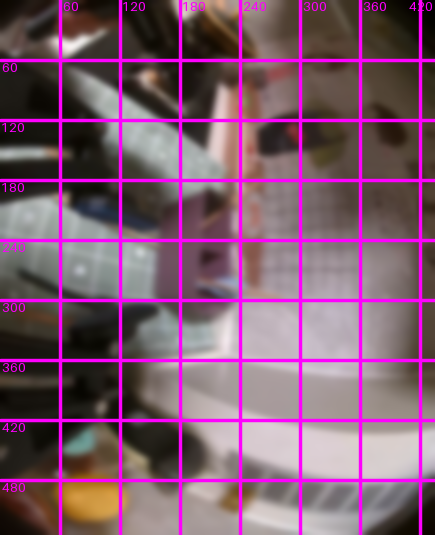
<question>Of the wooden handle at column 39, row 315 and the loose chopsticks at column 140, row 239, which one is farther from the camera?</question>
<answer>Between the loose chopsticks at column 140, row 239 and the wooden handle at column 39, row 315, the object deeper in the scene is the loose chopsticks.</answer>
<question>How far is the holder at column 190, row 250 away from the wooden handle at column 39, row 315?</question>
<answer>As the crow flies, the holder at column 190, row 250 to the wooden handle at column 39, row 315 is 9.1 inches.</answer>
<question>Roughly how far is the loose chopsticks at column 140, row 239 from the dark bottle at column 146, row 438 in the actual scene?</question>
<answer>The loose chopsticks at column 140, row 239 and the dark bottle at column 146, row 438 sit about 11.1 inches from each other.</answer>
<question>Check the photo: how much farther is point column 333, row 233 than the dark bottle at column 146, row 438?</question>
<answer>The difference in camera distance, point column 333, row 233 minus the dark bottle at column 146, row 438, is 7.2 inches.</answer>
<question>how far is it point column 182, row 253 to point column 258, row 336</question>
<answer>Point column 258, row 336 lies at a distance from point column 182, row 253 of about 8.8 inches.</answer>
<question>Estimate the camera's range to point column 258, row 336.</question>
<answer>The camera sees point column 258, row 336 at a depth of 15.1 inches.</answer>
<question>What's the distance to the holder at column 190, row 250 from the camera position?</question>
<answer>The estimated depth of the holder at column 190, row 250 from the camera is 11.7 inches.</answer>
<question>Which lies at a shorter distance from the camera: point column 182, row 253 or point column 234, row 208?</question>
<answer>Of point column 182, row 253 and point column 234, row 208, the one in front from the camera's view is point column 182, row 253.</answer>
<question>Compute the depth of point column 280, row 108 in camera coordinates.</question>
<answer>Point column 280, row 108 lies at roughly 17.5 inches from the camera.</answer>
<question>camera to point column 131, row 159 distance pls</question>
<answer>As far as I can tell, point column 131, row 159 is 12.1 inches from the camera.</answer>
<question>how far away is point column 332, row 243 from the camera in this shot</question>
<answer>The estimated depth of point column 332, row 243 from the camera is 12.8 inches.</answer>
